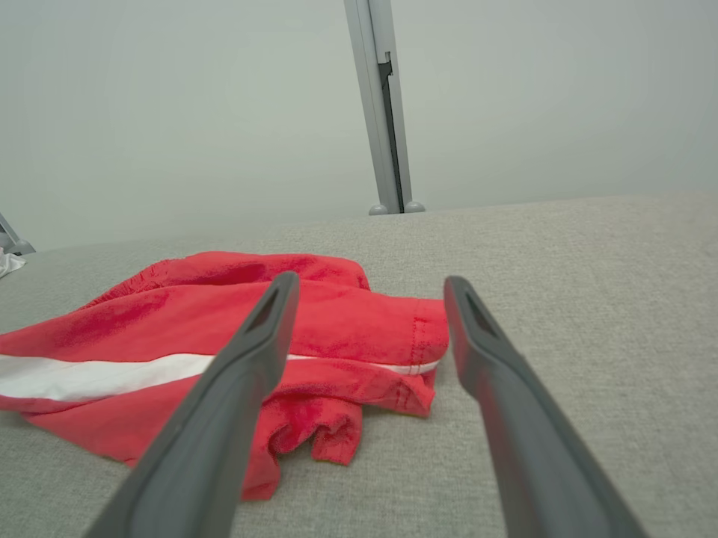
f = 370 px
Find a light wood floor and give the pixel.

not in frame

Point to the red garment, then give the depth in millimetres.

(197, 337), 233 millimeters

